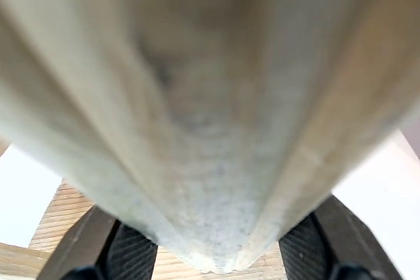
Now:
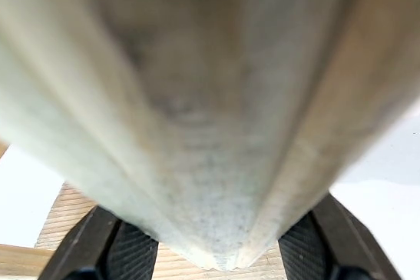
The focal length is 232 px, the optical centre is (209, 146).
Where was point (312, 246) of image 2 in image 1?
on the gripper
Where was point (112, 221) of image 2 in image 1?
on the gripper
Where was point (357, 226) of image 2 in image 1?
on the gripper
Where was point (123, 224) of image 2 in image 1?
on the gripper
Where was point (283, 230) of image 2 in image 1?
on the gripper
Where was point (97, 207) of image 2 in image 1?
on the gripper
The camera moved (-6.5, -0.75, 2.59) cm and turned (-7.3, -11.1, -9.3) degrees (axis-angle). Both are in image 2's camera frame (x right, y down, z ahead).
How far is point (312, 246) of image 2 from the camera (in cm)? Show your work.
Match in image 1: it moves with the camera, so can't triangulate
Depth ≈ 6.2 cm
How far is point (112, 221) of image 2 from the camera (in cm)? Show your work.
Match in image 1: it moves with the camera, so can't triangulate
Depth ≈ 6.4 cm
